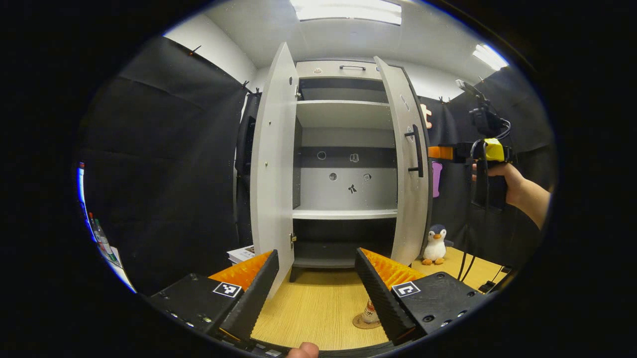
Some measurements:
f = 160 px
Q1. how much behind point (x=391, y=136) is point (x=435, y=128)
Give it in mm.
A1. 128 mm

Q2. what is distance of point (x=206, y=153) to the camera
Give it in mm.
A2. 795 mm

Q3. I want the depth gap: how far behind point (x=396, y=170) is point (x=226, y=223) in mm?
A3. 187 mm

Q4. If I'm looking through this camera, how far away is point (x=337, y=195) in mm?
A4. 750 mm

Q5. Quick sanity check: point (x=384, y=187) more than 360 mm out from the camera? Write 1 for yes and 0 for no.
A5. 1

Q6. How far apart, point to point, are point (x=435, y=128) and point (x=206, y=153) in mm?
A6. 1559 mm

